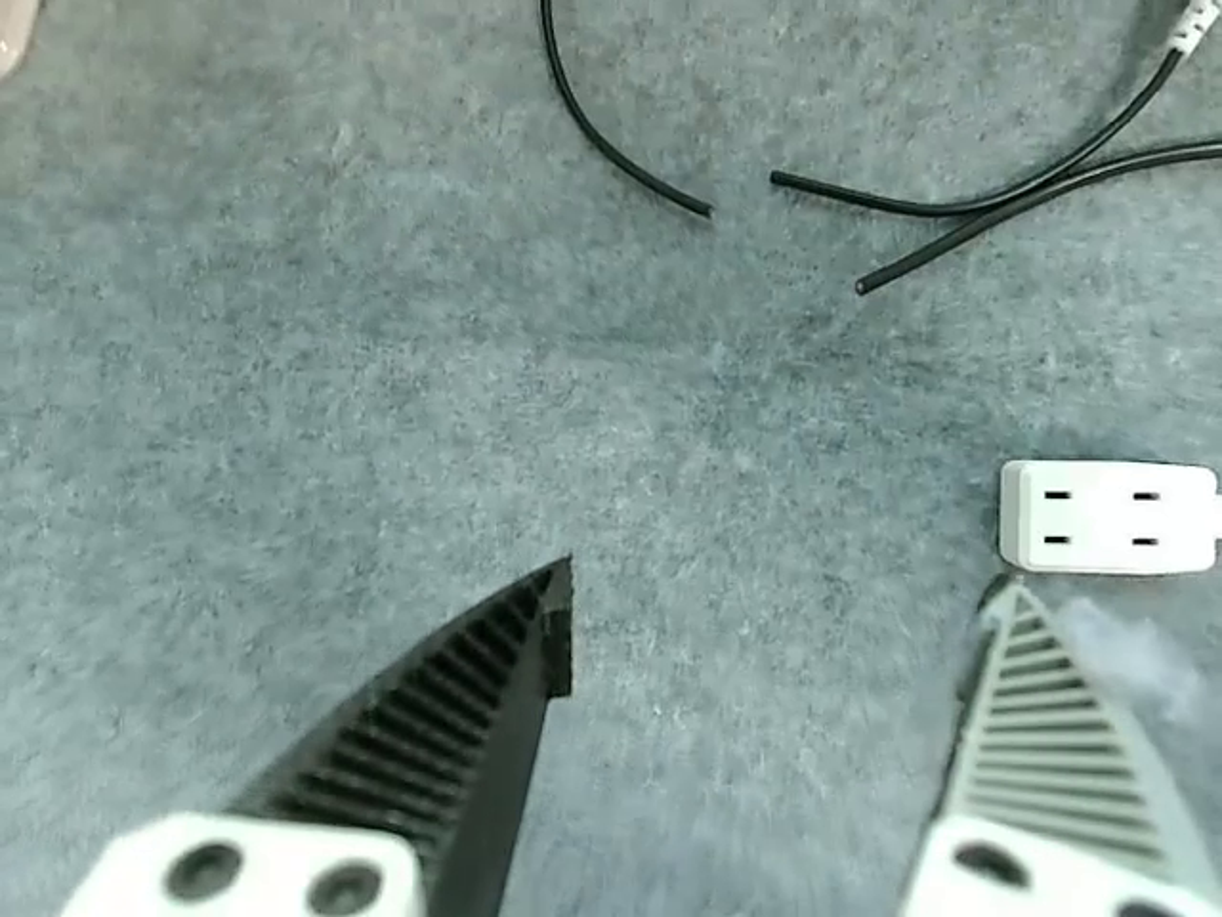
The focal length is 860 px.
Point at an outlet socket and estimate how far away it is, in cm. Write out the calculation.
Pixel: (1106, 516)
Edges: (1109, 461), (1109, 574)
Span in pixels = 574 - 461 = 113 px
Physical span: about 2.9 cm
Distance = focal length * physical span / span in pixels = 860 * 2.9 / 113 = 22.1 cm
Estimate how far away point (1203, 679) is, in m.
0.236
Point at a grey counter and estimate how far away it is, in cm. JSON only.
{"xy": [289, 383], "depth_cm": 30.0}
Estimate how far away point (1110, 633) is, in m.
0.242
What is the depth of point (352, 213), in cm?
29.9
